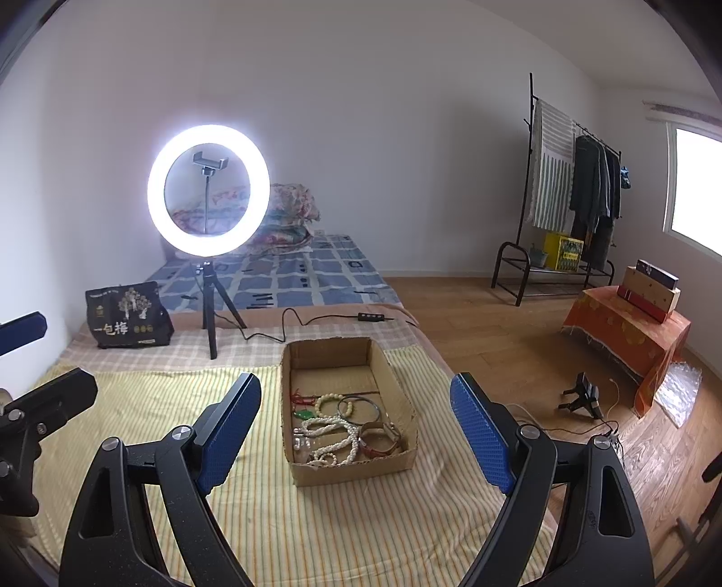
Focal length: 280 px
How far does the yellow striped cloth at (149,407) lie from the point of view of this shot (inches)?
roughly 14.3 inches

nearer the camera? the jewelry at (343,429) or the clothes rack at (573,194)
the jewelry

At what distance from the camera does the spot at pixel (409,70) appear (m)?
roughly 1.351 metres

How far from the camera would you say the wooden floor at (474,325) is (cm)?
roughly 138.6 centimetres

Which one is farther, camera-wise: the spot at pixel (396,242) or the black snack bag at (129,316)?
the spot at pixel (396,242)

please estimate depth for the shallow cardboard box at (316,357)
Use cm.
roughly 50.8 centimetres

